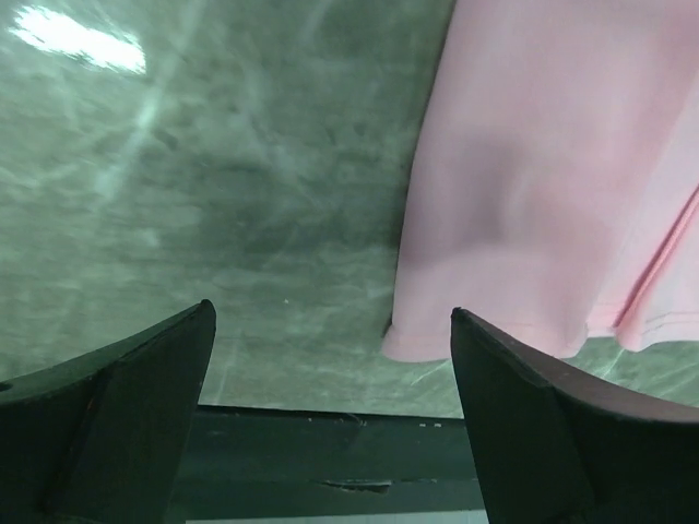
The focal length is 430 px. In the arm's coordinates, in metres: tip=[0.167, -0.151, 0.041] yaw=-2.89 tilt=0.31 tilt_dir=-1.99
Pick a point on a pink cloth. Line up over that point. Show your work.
Pink cloth: pixel (552, 215)
Going straight down, the gripper lands at: (317, 256)
Offset right in the image ≈ 0.101 m
Offset up in the image ≈ 0.011 m
Image right, in the arm's axes = (cos(yaw), sin(yaw)) = (cos(-2.89), sin(-2.89)) = (-0.969, -0.249)
Image up, in the arm's axes = (-sin(yaw), cos(yaw)) = (0.249, -0.969)
Move = offset right × image right + offset up × image up = 0.101 × (-0.969, -0.249) + 0.011 × (0.249, -0.969) = (-0.095, -0.036) m
Target = tip + move = (0.167, -0.151) + (-0.095, -0.036) = (0.072, -0.187) m
Length of the move = √((-0.095)² + (-0.036)²) = 0.102 m
Lined up before the move (within 0.02 m)? 0.102 ≥ 0.02, so no
